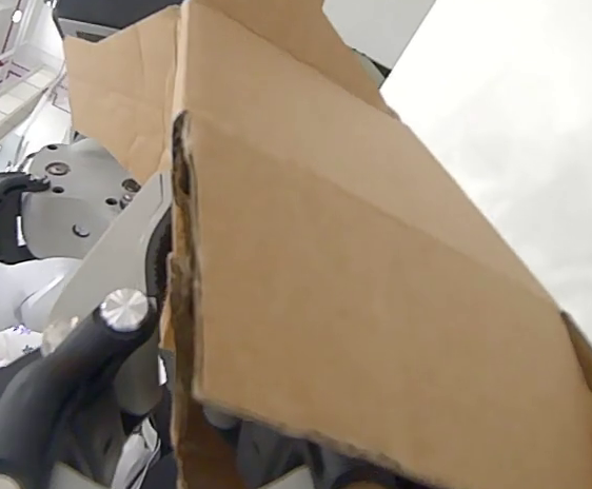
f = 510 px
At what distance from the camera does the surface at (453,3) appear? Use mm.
493 mm
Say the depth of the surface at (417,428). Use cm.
6.9 cm
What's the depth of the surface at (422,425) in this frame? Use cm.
7.0 cm
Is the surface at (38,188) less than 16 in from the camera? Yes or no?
yes
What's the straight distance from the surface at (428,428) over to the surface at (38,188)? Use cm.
20.0 cm
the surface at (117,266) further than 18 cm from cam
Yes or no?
no
